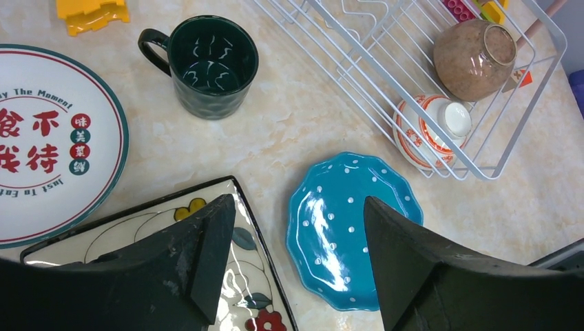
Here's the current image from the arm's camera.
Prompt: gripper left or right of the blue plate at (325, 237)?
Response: left

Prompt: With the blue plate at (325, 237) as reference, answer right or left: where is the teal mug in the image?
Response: left

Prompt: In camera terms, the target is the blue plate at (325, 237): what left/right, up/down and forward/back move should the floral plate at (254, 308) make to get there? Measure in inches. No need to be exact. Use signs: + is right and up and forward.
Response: 3, 3, 2

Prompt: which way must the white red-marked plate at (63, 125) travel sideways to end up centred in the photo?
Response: right

